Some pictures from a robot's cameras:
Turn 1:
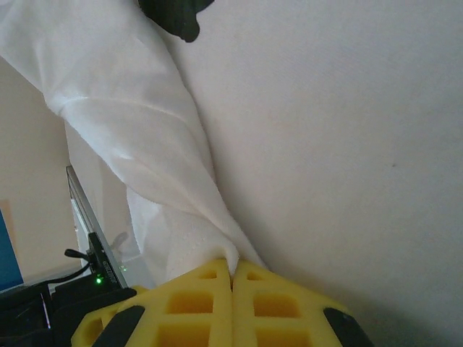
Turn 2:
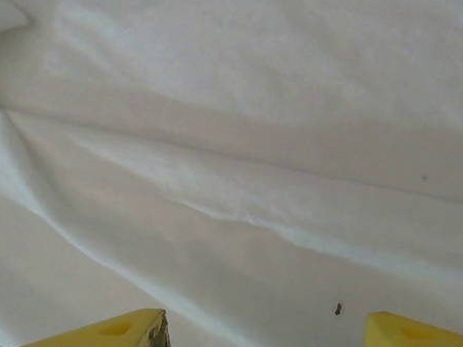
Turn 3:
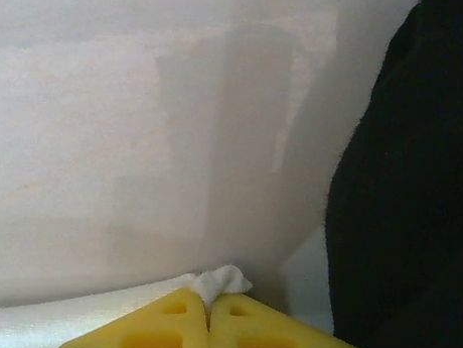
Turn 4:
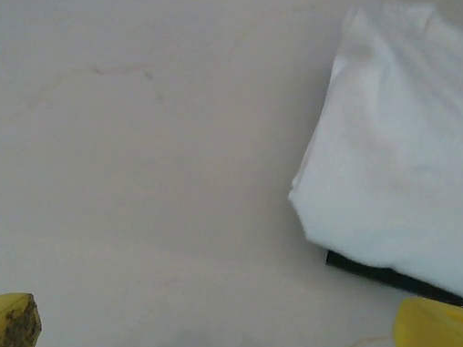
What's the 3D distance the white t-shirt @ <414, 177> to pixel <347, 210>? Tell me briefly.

My estimate is 3.6 cm.

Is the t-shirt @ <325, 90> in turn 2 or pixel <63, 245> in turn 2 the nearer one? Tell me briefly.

Should be the t-shirt @ <325, 90> in turn 2.

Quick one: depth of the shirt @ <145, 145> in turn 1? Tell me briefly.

The shirt @ <145, 145> in turn 1 sits about 11.5 cm away.

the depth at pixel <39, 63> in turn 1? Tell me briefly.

That's 15.4 cm.

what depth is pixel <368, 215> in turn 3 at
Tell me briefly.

6.6 cm.

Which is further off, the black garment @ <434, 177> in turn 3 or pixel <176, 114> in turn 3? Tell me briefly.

It would be pixel <176, 114> in turn 3.

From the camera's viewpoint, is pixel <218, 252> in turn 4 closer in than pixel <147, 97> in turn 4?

Yes.

